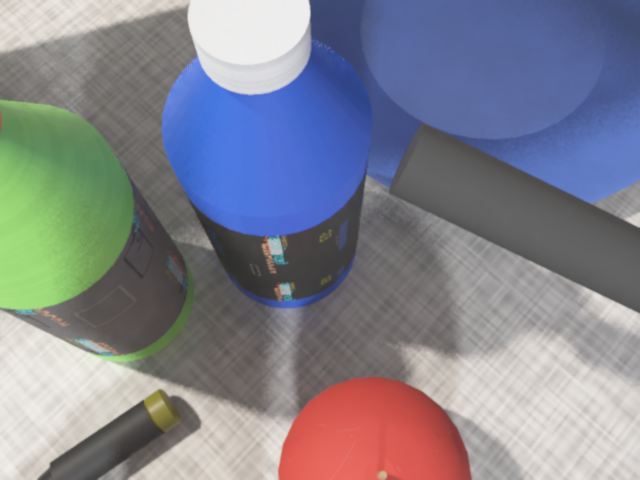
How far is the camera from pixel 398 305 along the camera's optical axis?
0.308 m

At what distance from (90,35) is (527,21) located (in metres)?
0.241

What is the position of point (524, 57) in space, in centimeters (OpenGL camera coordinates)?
(11.0, 9.8, -34.9)

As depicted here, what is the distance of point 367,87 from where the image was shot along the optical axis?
34.0 cm

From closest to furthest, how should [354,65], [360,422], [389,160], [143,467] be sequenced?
[360,422] → [143,467] → [389,160] → [354,65]

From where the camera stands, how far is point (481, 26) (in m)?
0.355

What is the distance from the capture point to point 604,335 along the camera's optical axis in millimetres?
302

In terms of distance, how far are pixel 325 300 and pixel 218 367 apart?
5.9 cm

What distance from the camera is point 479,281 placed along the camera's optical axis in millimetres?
311

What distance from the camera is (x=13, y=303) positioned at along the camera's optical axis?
0.643ft

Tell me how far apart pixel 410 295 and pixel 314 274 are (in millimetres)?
65

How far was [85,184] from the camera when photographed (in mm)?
187

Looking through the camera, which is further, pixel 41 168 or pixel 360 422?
pixel 360 422

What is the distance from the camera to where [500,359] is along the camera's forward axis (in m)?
0.299

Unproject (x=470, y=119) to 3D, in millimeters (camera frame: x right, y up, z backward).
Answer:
(78, 62, -336)

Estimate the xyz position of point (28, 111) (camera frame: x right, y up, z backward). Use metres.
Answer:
(-0.081, 0.036, -0.182)

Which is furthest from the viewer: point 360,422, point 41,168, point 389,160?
point 389,160

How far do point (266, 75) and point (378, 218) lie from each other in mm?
171

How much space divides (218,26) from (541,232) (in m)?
0.100

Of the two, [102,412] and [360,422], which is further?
[102,412]

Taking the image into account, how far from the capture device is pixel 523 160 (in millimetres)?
322

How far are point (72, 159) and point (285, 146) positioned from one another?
61 mm
